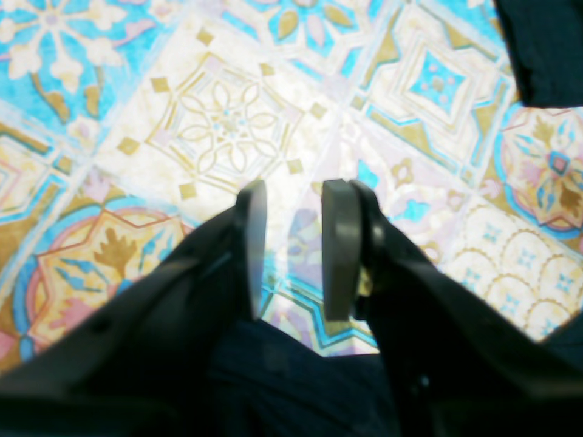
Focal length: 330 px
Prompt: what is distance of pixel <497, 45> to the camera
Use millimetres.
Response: 197 mm

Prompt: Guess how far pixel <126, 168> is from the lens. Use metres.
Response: 0.153 m

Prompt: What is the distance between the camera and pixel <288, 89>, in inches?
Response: 6.8 in

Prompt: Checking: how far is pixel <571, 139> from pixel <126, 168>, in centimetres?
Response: 25.5 cm

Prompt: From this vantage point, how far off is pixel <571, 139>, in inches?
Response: 7.8 in

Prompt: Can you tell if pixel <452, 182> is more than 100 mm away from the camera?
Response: yes

